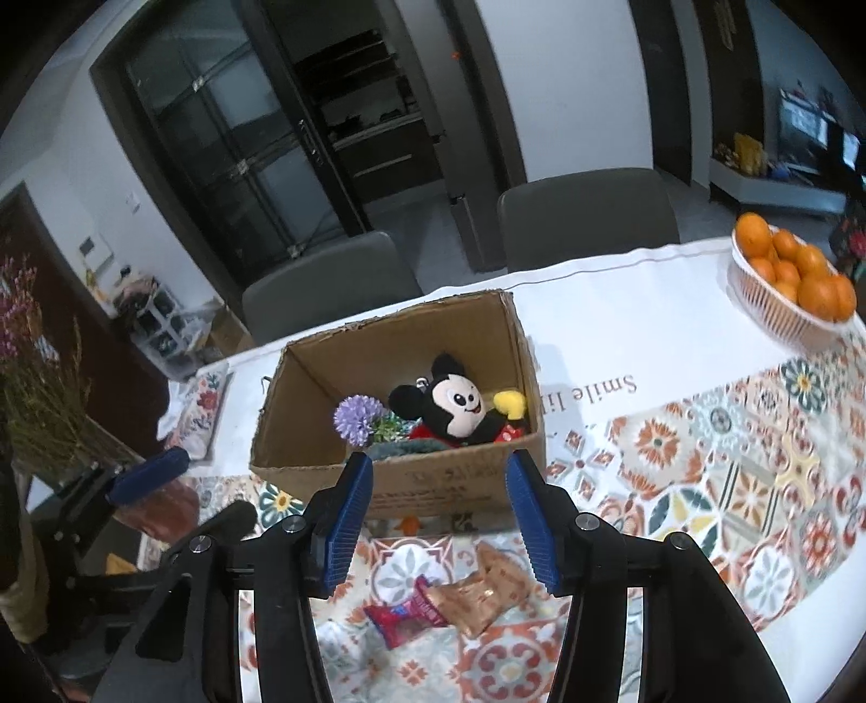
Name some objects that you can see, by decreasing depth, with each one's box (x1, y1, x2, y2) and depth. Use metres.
1. dark gray chair: [242, 231, 422, 344], 0.588 m
2. dark gray chair: [498, 168, 679, 271], 0.526 m
3. purple flower: [333, 395, 388, 447], 0.347 m
4. cardboard box: [251, 291, 546, 518], 0.310 m
5. Mickey Mouse plush toy: [389, 353, 526, 446], 0.298 m
6. red snack package: [364, 576, 449, 649], 0.242 m
7. brown snack package: [426, 542, 532, 639], 0.233 m

